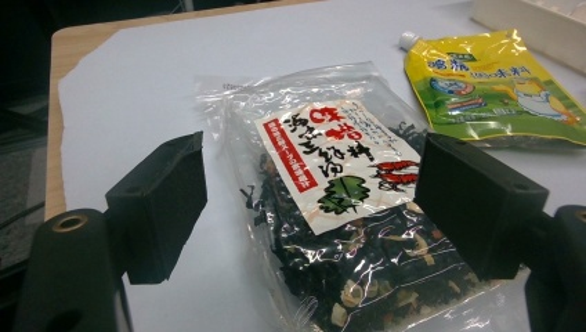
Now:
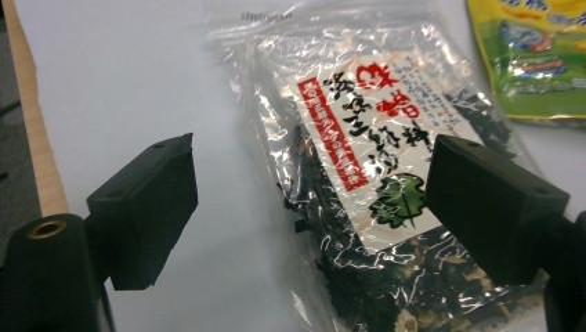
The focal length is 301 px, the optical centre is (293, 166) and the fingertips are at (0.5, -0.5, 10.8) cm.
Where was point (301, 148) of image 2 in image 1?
[264, 168]
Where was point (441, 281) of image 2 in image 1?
[383, 255]
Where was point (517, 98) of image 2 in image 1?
[450, 126]
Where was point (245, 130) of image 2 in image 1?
[220, 158]
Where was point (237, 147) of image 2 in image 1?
[214, 173]
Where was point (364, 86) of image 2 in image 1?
[315, 121]
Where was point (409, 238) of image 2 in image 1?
[352, 221]
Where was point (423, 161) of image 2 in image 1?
[365, 167]
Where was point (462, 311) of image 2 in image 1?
[406, 282]
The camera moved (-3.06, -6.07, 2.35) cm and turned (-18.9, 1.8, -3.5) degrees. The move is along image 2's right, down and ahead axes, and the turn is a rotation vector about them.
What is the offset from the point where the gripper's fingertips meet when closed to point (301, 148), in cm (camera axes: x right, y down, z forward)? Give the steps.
In image 1: (264, 168)
Lens distortion: small
With the camera's turn undone = (264, 168) rotated by (18.9, -1.8, 3.5) degrees = (256, 63)
Disparity in y = 63 - 148 = -85 px
Pixels from centre = 63 - 166 = -103 px
Depth = (focal length * move down - pixels from centre * move ahead) / disparity = (301 * (-6.07) - (-103) * 2.35) / (-85) = (-1827.07 - (-242.05)) / (-85) = -1585.02 / (-85) = 18.6 cm
Right of the camera = (x - centre x) * depth / focal length = (301 - 293) * 18.6 / 301 = 0.5 cm
Down from the camera = (y - centre y) * depth / focal length = (148 - 166) * 18.6 / 301 = -1.1 cm
From the fingertips = (right, down, depth) - fingertips = (0.5, -1.1, 18.6) - (0.5, -0.5, 10.8) = (0.0, -0.6, 7.8) cm
If I closed now, would that point be between the fingertips? no
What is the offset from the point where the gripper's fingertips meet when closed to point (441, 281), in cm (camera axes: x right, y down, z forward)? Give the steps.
In image 1: (383, 255)
Lens distortion: small
With the camera's turn undone = (383, 255) rotated by (18.9, -1.8, 3.5) degrees = (367, 158)
Disparity in y = 158 - 281 = -123 px
Pixels from centre = 158 - 166 = -8 px
Depth = (focal length * move down - pixels from centre * move ahead) / disparity = (301 * (-6.07) - (-8) * 2.35) / (-123) = (-1827.07 - (-18.8)) / (-123) = -1808.27 / (-123) = 14.7 cm
Right of the camera = (x - centre x) * depth / focal length = (441 - 293) * 14.7 / 301 = 7.2 cm
Down from the camera = (y - centre y) * depth / focal length = (281 - 166) * 14.7 / 301 = 5.6 cm
From the fingertips = (right, down, depth) - fingertips = (7.2, 5.6, 14.7) - (0.5, -0.5, 10.8) = (6.7, 6.1, 3.9) cm
If I closed now, would that point be between the fingertips? no
